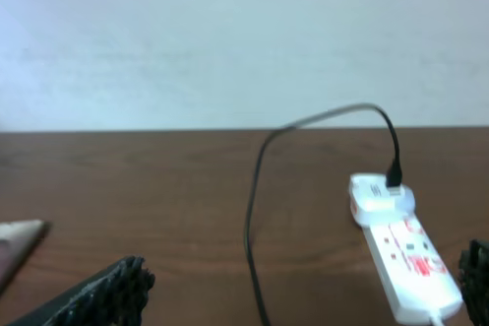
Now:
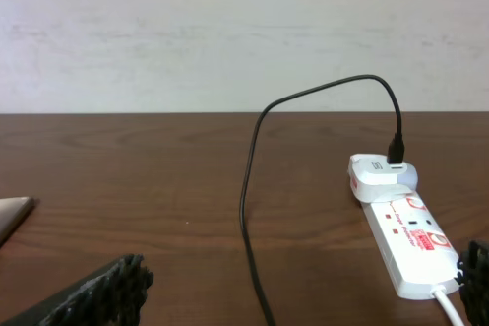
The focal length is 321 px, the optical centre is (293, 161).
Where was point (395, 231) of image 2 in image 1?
[393, 256]
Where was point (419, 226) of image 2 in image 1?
[416, 251]
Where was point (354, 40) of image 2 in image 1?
[354, 59]
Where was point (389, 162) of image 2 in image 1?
[387, 185]
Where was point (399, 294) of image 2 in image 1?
[397, 319]
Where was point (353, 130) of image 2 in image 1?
[354, 147]
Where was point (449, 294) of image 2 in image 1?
[444, 320]
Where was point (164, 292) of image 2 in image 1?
[174, 317]
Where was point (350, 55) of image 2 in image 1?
[351, 73]
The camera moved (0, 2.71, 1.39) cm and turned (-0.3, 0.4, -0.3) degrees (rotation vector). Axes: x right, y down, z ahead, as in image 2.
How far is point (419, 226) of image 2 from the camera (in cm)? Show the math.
Same point in image 1: (416, 251)
Lens distortion: small
Without the rotation = (416, 251) rotated by (0.3, -0.4, 0.3) degrees = (413, 250)
Parallax in y = 250 − 226 = 24 px
Pixels from centre = 250 − 161 = 89 px
Depth = (focal length × move down − pixels from centre × move ahead) / parallax = (321 × 2.71 − 89 × 1.39) / 24 = (869.91 − 123.71) / 24 = 746.2 / 24 = 31.1 cm
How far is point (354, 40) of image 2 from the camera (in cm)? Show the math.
Same point in image 1: (354, 59)
Lens distortion: small
Without the rotation = (354, 59) rotated by (0.3, -0.4, 0.3) degrees = (352, 58)
Parallax in y = 58 − 40 = 18 px
Pixels from centre = 58 − 161 = -103 px
Depth = (focal length × move down − pixels from centre × move ahead) / parallax = (321 × 2.71 − (-103) × 1.39) / 18 = (869.91 − (-143.17)) / 18 = 1013.08 / 18 = 56.3 cm
